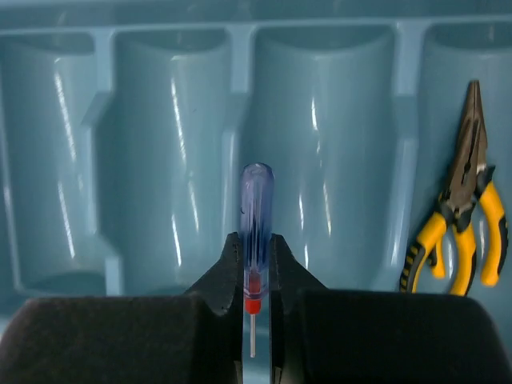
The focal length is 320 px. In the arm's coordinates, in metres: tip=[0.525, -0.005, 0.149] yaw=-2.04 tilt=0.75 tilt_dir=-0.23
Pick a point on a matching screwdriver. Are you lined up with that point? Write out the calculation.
Matching screwdriver: at (254, 234)
Going straight down, the gripper lands at: (255, 243)
Offset right in the picture ≈ 0.003 m
Offset up in the picture ≈ 0.008 m
Picture right, in the arm's axes = (cos(yaw), sin(yaw)) = (cos(-2.04), sin(-2.04)) = (-0.452, -0.892)
Picture up, in the arm's axes = (-sin(yaw), cos(yaw)) = (0.892, -0.452)
Move = offset right × picture right + offset up × picture up = 0.003 × (-0.452, -0.892) + 0.008 × (0.892, -0.452) = (0.006, -0.006) m
Goal = tip + move = (0.525, -0.005) + (0.006, -0.006) = (0.531, -0.011) m
Distance to move = √(0.006² + (-0.006)²) = 0.008 m
Lined up (within 0.02 m)? 0.008 < 0.02, so yes
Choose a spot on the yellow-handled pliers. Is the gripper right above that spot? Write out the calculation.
Yellow-handled pliers: at (470, 176)
Going straight down, the gripper lands at: (255, 243)
Offset right in the picture ≈ 0.143 m
Offset up in the picture ≈ 0.024 m
Picture right, in the arm's axes = (cos(yaw), sin(yaw)) = (cos(-2.04), sin(-2.04)) = (-0.452, -0.892)
Picture up, in the arm's axes = (-sin(yaw), cos(yaw)) = (0.892, -0.452)
Move = offset right × picture right + offset up × picture up = 0.143 × (-0.452, -0.892) + 0.024 × (0.892, -0.452) = (-0.043, -0.138) m
Goal = tip + move = (0.525, -0.005) + (-0.043, -0.138) = (0.482, -0.143) m
Distance to move = √((-0.043)² + (-0.138)²) = 0.145 m
Lined up (within 0.02 m)? 0.145 ≥ 0.02, so no
